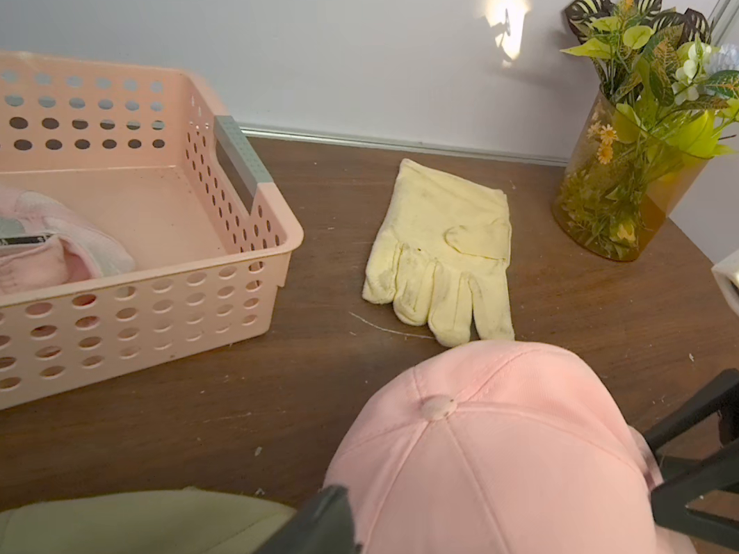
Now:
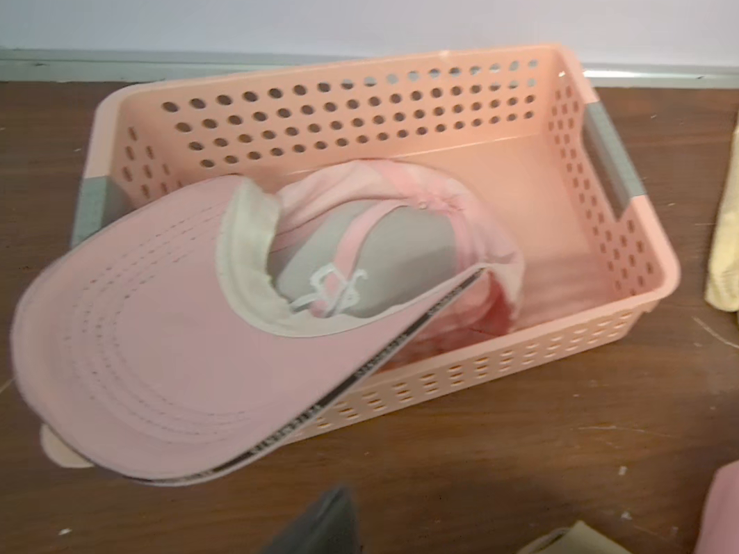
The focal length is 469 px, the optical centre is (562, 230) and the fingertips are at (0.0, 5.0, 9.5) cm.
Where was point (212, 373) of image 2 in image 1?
out of view
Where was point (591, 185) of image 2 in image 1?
[227, 193]
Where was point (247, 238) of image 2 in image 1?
out of view
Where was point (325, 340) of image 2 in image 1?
out of view
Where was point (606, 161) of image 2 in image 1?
[236, 161]
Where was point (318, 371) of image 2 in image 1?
out of view
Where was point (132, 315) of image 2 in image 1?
out of view
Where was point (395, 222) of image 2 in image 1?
out of view
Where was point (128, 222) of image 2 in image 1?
out of view
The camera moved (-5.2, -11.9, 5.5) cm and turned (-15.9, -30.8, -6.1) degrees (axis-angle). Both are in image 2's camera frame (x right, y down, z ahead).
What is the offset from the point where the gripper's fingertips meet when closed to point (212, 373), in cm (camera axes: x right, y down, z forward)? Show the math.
In image 1: out of view, so can't triangulate
Depth by eye ≈ 20.7 cm
Right of the camera ≈ -15.5 cm
Down from the camera ≈ 5.8 cm
Offset = (right, down, depth) − fingertips = (-15.5, 5.8, 20.7) − (0.0, 5.0, 9.5) = (-15.5, 0.8, 11.2) cm
Between the fingers? no
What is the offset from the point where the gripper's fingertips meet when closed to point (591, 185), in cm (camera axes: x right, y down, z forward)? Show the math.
In image 1: (227, 193)
Lens distortion: small
Without the rotation = (227, 193) rotated by (15.9, 30.8, 6.1) degrees = (526, 54)
Shift in y = 54 − 185 = -131 px
Pixels from centre = 54 − 230 = -176 px
Depth = (focal length × move down − pixels from centre × move ahead) ÷ shift = (469 × (-11.9) − (-176) × 5.5) ÷ (-131) = (-5581.1 − (-968)) ÷ (-131) = -4613.1 ÷ (-131) = 35.2 cm
Right of the camera ≈ 2.2 cm
Down from the camera ≈ -3.2 cm
Offset = (right, down, depth) − fingertips = (2.2, -3.2, 35.2) − (0.0, 5.0, 9.5) = (2.2, -8.2, 25.7) cm
Between the fingers? no
